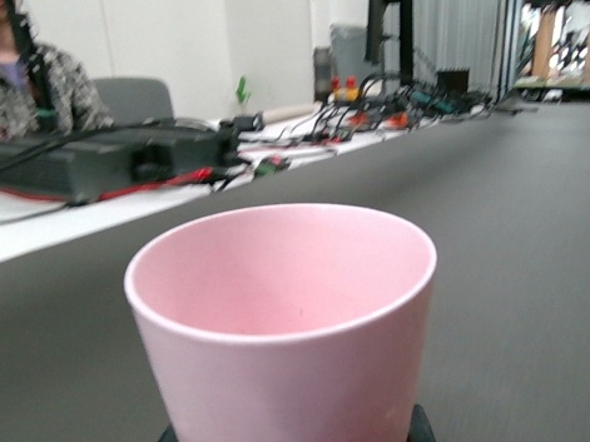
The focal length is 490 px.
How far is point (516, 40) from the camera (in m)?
1.617
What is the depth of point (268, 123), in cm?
129.2
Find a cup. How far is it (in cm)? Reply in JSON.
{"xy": [282, 314], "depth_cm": 15.4}
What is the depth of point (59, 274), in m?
0.348
